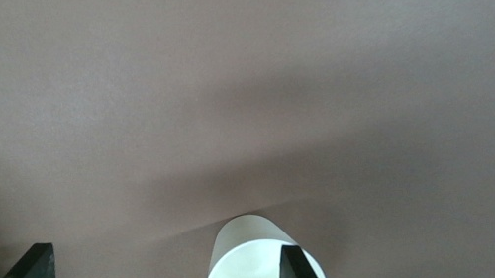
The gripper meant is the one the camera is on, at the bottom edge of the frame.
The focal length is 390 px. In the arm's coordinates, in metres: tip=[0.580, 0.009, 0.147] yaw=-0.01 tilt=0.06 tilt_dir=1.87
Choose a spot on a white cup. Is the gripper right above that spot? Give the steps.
White cup: pixel (240, 264)
Where the gripper would land: (182, 190)
Offset right in the image ≈ 0.048 m
Offset up in the image ≈ -0.063 m
Image right, in the arm's axes = (cos(yaw), sin(yaw)) = (cos(-0.01), sin(-0.01)) = (1.000, -0.010)
Image up, in the arm's axes = (-sin(yaw), cos(yaw)) = (0.010, 1.000)
Move = offset right · image right + offset up · image up = 0.048 · (1.000, -0.010) + (-0.063) · (0.010, 1.000) = (0.047, -0.063) m
Target = tip + move = (0.580, 0.009) + (0.047, -0.063) = (0.627, -0.054) m
Length of the move = √(0.047² + (-0.063)²) = 0.079 m
Lined up (within 0.02 m)? 0.079 ≥ 0.02, so no
